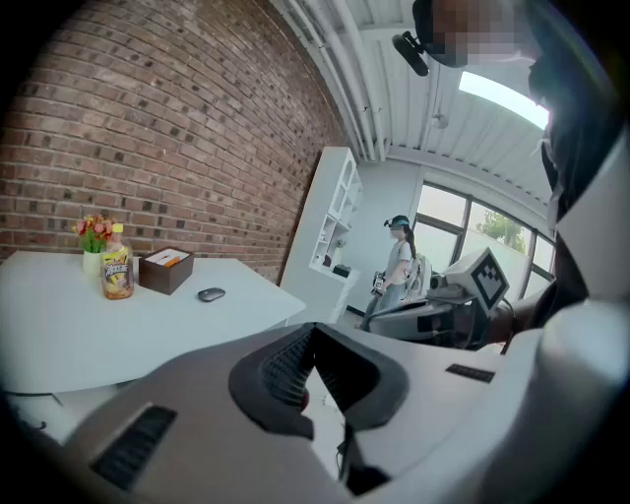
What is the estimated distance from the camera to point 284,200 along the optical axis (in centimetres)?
121.1

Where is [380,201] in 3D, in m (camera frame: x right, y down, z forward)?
(1.050, -0.783, 2.185)

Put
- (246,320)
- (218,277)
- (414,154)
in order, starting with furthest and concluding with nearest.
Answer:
(414,154) → (218,277) → (246,320)

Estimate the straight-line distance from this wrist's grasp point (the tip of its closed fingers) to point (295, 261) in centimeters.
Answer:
128.1

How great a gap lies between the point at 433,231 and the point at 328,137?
2.18 meters

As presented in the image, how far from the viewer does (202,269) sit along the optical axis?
612 mm

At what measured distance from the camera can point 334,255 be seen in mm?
2053

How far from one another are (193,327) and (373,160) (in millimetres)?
2797

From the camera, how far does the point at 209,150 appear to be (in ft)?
1.89

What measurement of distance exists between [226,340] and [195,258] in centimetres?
59.2

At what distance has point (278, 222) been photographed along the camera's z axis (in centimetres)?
123.3

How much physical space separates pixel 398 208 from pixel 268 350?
99.60 inches

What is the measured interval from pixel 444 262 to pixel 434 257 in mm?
201

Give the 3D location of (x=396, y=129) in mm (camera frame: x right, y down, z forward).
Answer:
(1210, -1794, 1668)

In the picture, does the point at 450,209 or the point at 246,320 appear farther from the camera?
the point at 450,209

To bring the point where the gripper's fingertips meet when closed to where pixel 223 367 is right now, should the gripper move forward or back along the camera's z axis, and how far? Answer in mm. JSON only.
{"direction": "back", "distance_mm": 66}

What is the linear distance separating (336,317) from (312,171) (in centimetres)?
149.0

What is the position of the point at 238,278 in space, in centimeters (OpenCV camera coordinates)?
(-37.1, 13.6, 67.5)

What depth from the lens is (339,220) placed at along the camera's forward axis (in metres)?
1.53

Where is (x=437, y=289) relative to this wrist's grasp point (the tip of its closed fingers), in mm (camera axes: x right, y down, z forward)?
(170, 4, 65)

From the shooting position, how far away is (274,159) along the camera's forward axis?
957 mm

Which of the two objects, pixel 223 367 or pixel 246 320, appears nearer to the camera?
pixel 223 367

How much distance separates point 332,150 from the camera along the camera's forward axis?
4.126ft

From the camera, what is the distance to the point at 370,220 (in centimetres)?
221.7

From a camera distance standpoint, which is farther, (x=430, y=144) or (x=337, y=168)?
(x=430, y=144)

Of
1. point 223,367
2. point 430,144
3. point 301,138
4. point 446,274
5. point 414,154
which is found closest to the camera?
point 223,367

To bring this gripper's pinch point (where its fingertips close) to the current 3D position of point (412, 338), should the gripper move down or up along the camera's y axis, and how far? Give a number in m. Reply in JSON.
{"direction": "down", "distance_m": 0.049}
